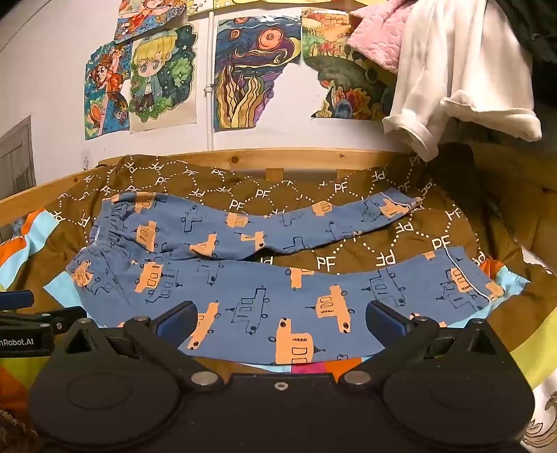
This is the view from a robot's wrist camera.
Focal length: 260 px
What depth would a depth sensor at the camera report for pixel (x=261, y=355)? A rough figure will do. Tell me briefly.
The depth of pixel (x=261, y=355) is 26 centimetres.
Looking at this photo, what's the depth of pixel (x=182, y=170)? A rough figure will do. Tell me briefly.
From where the picture was taken, pixel (x=182, y=170) is about 61 centimetres away.
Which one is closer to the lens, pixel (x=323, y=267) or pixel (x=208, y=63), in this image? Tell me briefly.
Of pixel (x=208, y=63) and pixel (x=323, y=267), the one nearer the lens is pixel (x=323, y=267).
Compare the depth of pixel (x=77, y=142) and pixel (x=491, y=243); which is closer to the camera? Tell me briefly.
Of pixel (x=77, y=142) and pixel (x=491, y=243), the shallower in depth is pixel (x=491, y=243).
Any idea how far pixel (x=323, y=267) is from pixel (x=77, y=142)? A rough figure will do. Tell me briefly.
The distance separating pixel (x=323, y=267) and pixel (x=77, y=142) is roughly 106 centimetres.
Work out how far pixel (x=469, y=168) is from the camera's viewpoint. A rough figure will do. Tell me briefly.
The estimated depth of pixel (x=469, y=168) from the camera is 46 centimetres.
